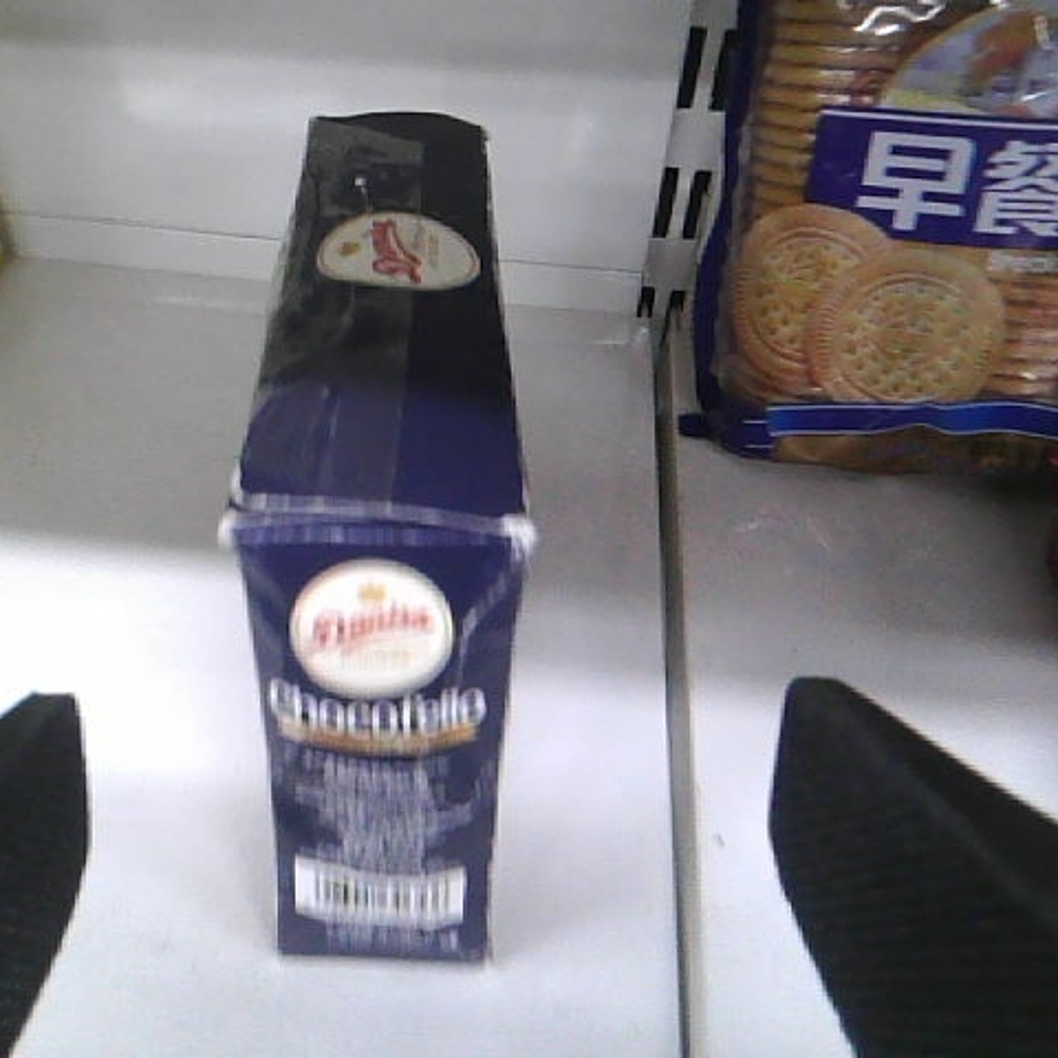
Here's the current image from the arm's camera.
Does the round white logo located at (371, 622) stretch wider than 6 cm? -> no
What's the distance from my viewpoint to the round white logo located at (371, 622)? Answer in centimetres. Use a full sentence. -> The z-distance from the camera to the round white logo located at (371, 622) is 15.9 cm.
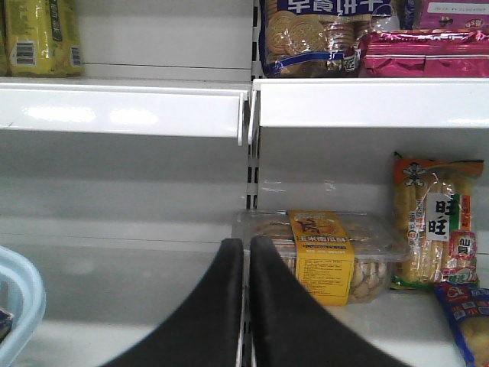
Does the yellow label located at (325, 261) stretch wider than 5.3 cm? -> yes
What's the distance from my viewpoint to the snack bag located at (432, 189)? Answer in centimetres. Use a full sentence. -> The z-distance from the camera to the snack bag located at (432, 189) is 56.5 cm.
